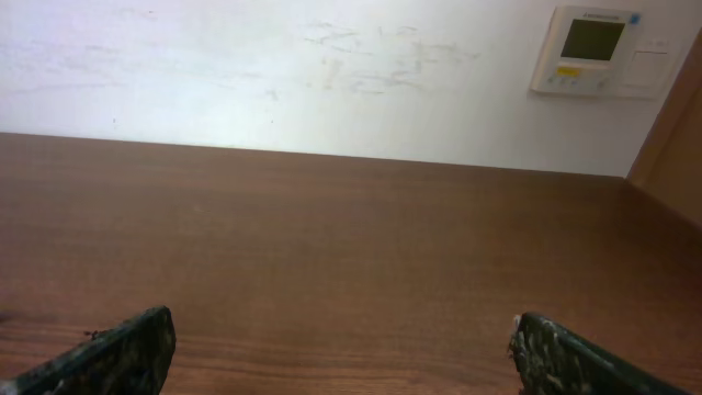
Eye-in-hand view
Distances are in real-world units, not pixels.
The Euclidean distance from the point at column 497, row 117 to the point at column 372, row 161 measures 9 inches.
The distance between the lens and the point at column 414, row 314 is 13 inches.
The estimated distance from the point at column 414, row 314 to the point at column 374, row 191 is 9 inches.
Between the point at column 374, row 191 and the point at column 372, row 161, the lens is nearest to the point at column 374, row 191.
